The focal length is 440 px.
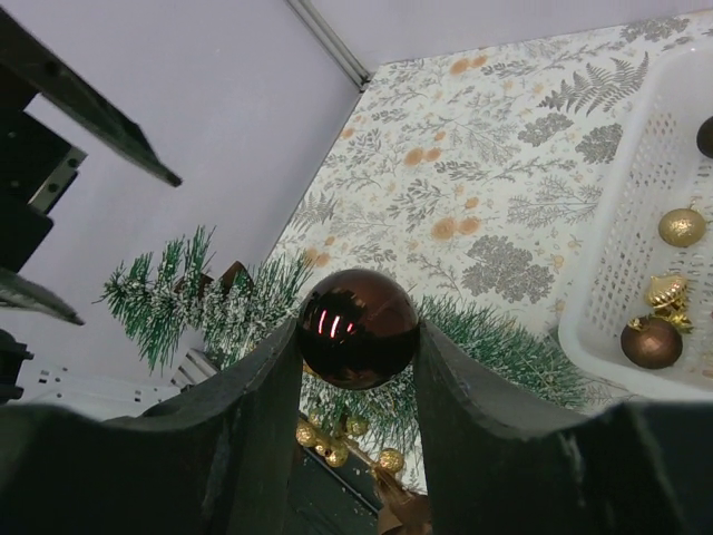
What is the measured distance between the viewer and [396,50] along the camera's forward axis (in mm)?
909

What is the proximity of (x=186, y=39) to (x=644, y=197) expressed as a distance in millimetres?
771

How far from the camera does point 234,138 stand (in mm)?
880

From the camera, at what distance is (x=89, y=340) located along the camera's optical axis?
787mm

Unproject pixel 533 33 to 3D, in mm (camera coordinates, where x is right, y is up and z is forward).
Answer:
(283, 391, 709)

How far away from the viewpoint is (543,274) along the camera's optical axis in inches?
20.56

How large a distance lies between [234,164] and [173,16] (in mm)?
274

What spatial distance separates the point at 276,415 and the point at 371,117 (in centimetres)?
89.9

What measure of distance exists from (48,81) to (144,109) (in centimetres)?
60.9

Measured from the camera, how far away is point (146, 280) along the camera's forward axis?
22.8 centimetres

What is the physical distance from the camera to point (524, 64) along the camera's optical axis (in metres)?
0.703

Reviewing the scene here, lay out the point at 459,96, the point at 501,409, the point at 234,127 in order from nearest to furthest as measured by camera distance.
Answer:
the point at 501,409 → the point at 459,96 → the point at 234,127

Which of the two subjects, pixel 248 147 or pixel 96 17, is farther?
pixel 248 147

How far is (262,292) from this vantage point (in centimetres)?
24.7

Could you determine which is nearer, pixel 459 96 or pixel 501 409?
pixel 501 409

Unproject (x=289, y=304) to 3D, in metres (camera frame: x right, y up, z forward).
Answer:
(-0.040, -0.018, 0.242)

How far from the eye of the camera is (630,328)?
397mm
